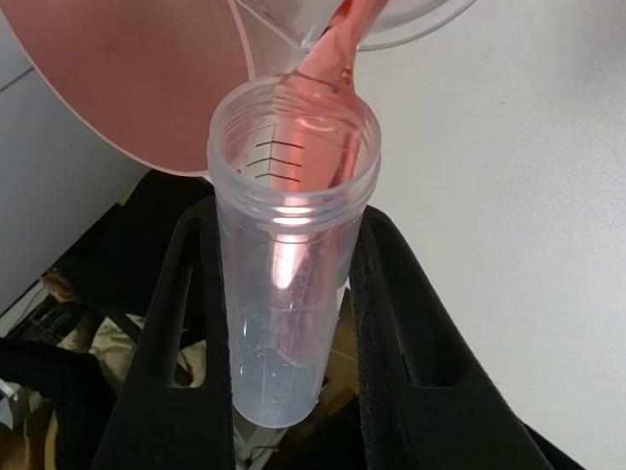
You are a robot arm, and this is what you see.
Prompt: The surface at (112,143) is how far from the camera?
Response: Around 27.2 centimeters

Prompt: Please compute the straight-line distance between the surface at (112,143) and the surface at (453,406).
Response: Around 23.9 centimeters

Prompt: am i right that the surface at (70,118) is further from camera than the surface at (603,222)
Response: Yes

Prompt: Tell me how far into the scene the surface at (602,245) sits, measured from the camera.
Response: Around 26.4 centimeters

Prompt: Work out whether the surface at (453,406) or the surface at (521,137) is the more distant one.
Response: The surface at (521,137)

Prompt: Looking at this photo, what's the depth of the surface at (433,437)?
Response: Around 7.3 centimeters

